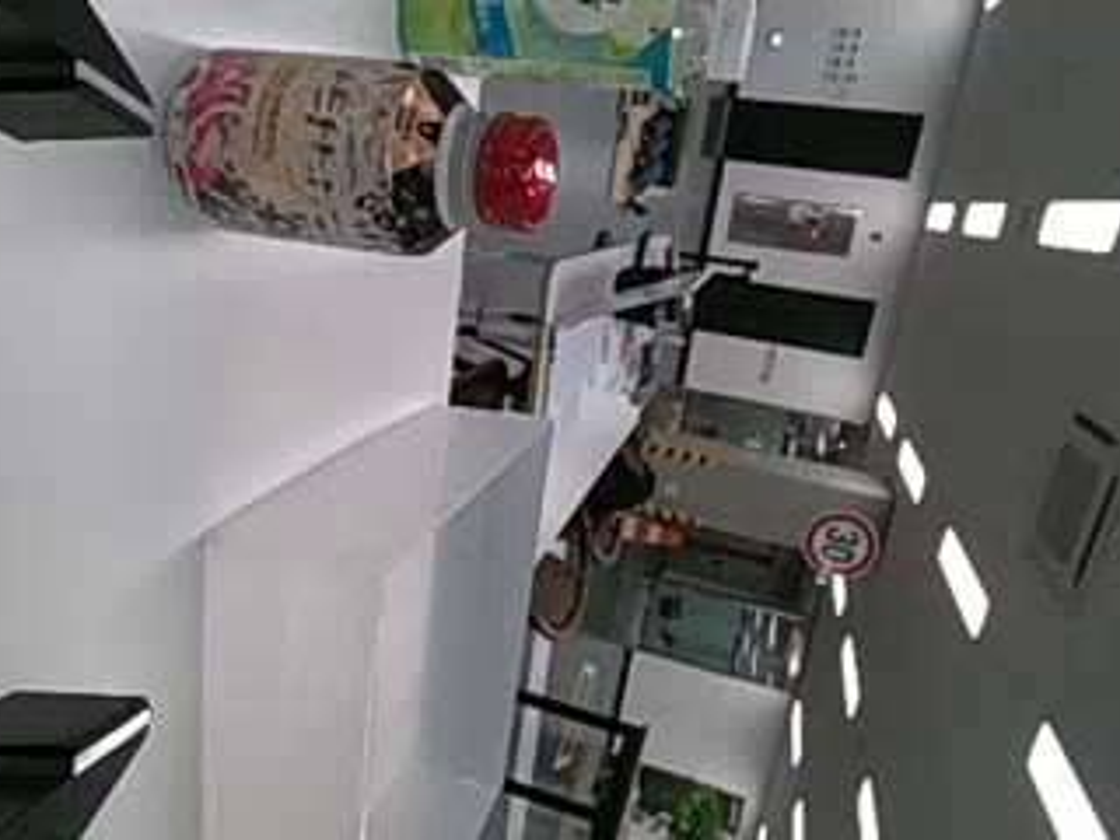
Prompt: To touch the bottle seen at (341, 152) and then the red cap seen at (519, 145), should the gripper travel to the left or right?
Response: Right.

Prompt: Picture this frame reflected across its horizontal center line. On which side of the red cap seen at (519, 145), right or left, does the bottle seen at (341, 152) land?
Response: Left.

